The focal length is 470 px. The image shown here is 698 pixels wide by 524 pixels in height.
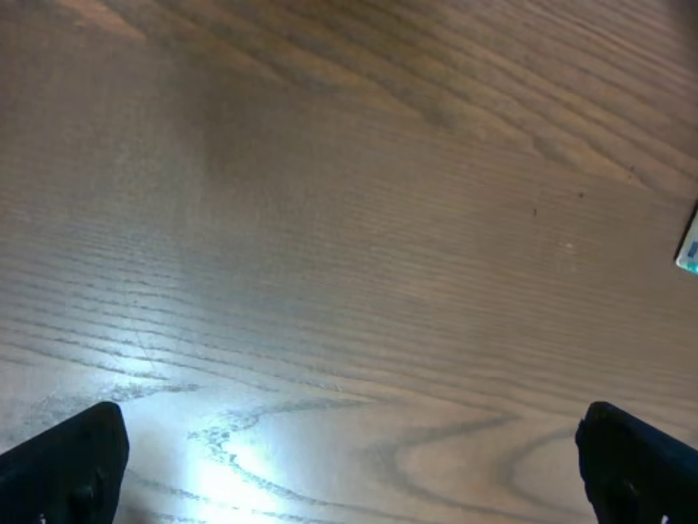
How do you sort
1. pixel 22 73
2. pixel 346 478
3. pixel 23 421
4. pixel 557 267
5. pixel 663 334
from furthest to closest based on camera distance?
pixel 663 334
pixel 557 267
pixel 346 478
pixel 23 421
pixel 22 73

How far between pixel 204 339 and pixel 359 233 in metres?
0.112

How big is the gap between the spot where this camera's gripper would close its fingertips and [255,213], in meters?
0.195

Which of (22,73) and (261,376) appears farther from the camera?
(261,376)

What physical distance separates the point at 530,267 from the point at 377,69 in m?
0.167

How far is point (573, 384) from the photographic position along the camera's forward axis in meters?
0.353

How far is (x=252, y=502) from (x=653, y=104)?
38.8 centimetres

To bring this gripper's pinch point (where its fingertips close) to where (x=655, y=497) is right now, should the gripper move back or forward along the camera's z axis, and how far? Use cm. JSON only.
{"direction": "back", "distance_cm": 2.6}

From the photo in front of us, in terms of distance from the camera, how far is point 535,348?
0.338m

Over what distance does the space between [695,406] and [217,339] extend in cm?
39.1

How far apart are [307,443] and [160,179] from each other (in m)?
0.183

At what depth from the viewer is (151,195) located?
0.840 ft

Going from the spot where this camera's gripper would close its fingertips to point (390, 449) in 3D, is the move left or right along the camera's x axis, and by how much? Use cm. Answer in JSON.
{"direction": "right", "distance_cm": 2.9}

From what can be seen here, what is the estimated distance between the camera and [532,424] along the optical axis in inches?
13.68

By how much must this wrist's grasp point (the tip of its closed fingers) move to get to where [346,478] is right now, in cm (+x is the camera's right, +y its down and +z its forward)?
(0.0, 10.9, 21.7)

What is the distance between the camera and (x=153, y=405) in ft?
0.892

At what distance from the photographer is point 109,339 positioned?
26.1 centimetres

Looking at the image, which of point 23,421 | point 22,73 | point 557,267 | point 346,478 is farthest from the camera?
point 557,267

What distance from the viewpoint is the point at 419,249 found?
0.303 meters

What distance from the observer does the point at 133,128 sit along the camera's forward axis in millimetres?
249

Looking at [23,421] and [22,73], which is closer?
[22,73]

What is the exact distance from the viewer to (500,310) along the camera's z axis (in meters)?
0.326

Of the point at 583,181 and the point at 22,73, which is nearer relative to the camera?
the point at 22,73

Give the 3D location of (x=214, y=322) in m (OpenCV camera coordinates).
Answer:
(-0.078, 0.035, 0.275)

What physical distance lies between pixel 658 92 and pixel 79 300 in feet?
1.323

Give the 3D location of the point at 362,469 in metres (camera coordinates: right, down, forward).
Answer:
(0.009, 0.139, 0.315)

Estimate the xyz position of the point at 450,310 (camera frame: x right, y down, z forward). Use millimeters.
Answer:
(67, 32, 316)
